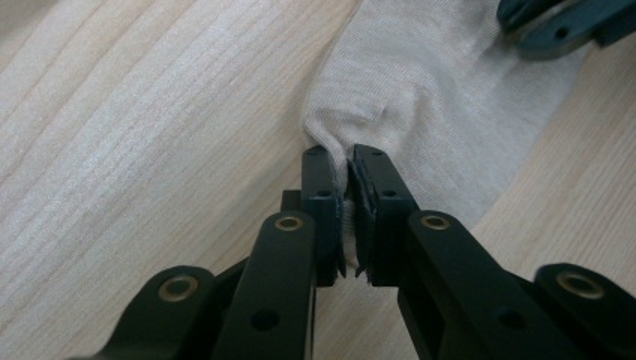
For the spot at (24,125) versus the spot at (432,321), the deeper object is the spot at (24,125).
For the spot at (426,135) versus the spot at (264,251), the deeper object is the spot at (426,135).
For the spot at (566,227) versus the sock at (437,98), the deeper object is the spot at (566,227).
